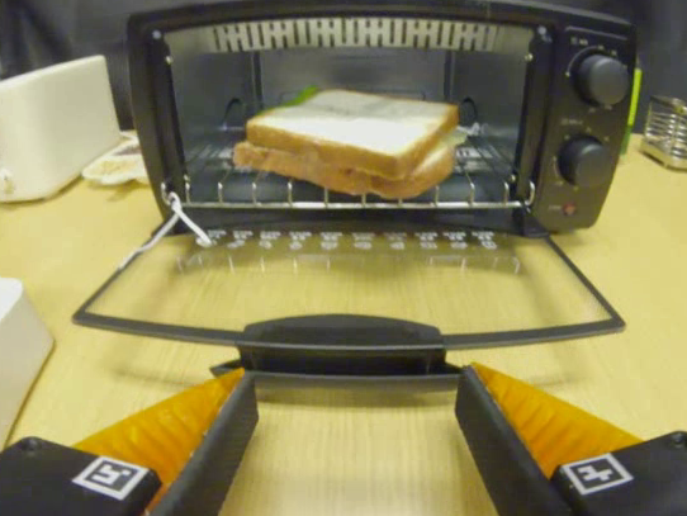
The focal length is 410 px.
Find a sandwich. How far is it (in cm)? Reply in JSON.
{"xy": [354, 141], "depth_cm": 25.3}
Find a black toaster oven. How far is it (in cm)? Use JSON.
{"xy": [534, 65], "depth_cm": 22.6}
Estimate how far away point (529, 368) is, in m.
0.18
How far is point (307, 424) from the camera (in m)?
0.15
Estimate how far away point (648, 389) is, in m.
0.15
